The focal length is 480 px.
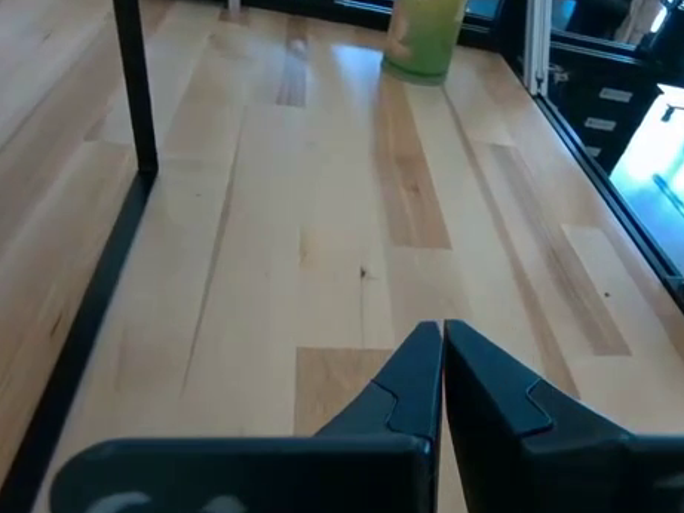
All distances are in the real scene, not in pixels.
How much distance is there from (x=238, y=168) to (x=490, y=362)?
250 millimetres

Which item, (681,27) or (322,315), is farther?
(681,27)

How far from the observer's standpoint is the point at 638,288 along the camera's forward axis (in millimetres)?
274

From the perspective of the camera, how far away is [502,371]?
0.076 metres

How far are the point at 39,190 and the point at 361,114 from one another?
0.724 ft

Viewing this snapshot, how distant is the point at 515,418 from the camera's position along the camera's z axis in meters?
0.061

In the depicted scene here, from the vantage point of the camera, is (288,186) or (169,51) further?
(169,51)

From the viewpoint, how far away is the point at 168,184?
281 millimetres

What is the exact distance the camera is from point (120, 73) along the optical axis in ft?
1.194

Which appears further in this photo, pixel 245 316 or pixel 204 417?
pixel 245 316

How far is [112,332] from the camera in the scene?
0.207m

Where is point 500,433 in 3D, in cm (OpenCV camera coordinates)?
(2.2, 2.5, 6.5)

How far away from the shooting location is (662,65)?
1.789 ft

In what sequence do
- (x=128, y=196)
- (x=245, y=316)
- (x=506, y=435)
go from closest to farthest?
1. (x=506, y=435)
2. (x=245, y=316)
3. (x=128, y=196)

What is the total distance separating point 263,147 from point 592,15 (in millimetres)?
1616

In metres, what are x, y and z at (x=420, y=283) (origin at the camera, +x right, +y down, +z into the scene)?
(0.042, 0.015, 0.253)

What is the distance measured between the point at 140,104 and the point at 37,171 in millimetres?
71

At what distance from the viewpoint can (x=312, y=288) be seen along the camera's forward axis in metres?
0.240

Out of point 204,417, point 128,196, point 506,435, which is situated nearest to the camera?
point 506,435

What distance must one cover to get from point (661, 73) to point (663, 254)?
1.240ft

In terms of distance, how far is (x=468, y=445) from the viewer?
3.29 inches

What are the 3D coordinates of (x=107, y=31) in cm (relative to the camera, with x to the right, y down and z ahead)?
(-18.8, -18.2, 40.9)

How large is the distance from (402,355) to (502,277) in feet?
0.644
